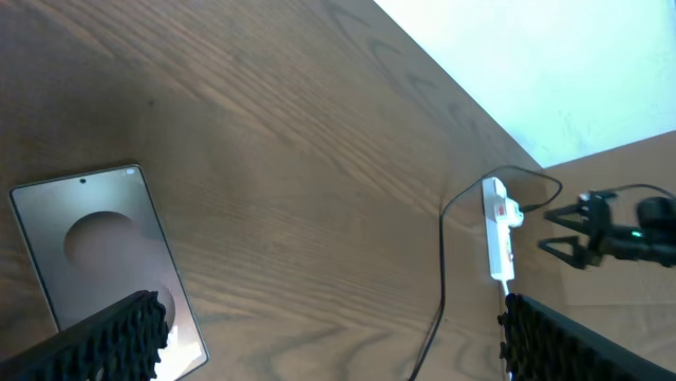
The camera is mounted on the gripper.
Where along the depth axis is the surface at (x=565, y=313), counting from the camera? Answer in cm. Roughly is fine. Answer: It's about 91 centimetres away.
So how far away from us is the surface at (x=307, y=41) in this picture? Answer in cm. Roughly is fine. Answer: The surface at (x=307, y=41) sits about 45 centimetres away.
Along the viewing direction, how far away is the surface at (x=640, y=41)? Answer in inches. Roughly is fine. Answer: Depth: 25 inches.
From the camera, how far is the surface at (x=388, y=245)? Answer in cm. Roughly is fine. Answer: The depth is 46 centimetres.
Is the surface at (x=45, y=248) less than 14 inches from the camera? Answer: yes
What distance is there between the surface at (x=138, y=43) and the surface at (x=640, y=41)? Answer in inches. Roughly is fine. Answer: Best guess: 33 inches.
